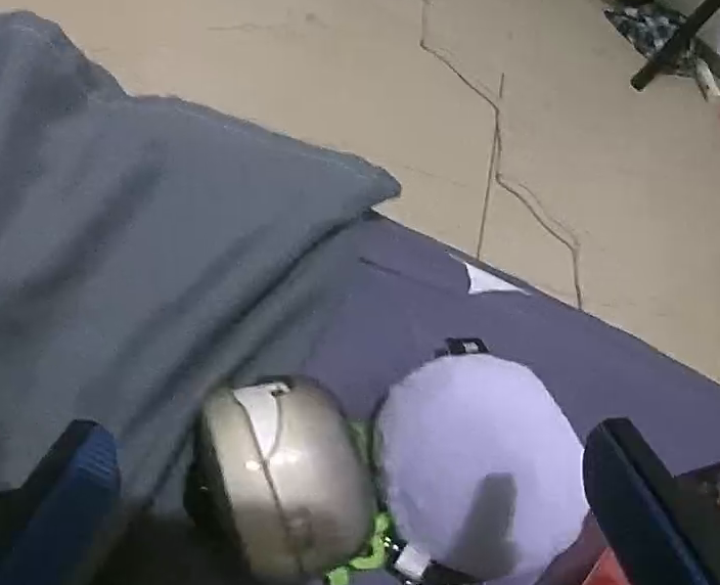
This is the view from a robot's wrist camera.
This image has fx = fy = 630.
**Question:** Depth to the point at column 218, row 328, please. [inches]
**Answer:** The depth is 7.1 in.

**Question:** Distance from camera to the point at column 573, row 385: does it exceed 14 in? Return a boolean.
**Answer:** False

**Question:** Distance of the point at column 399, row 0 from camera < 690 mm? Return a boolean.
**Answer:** False

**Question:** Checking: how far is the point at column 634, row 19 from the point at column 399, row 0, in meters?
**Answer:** Just about 0.835 m.

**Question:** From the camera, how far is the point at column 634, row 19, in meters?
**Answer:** The point at column 634, row 19 sits about 1.598 m away.

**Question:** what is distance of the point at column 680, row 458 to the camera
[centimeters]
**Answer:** Looks like 25.4 cm.

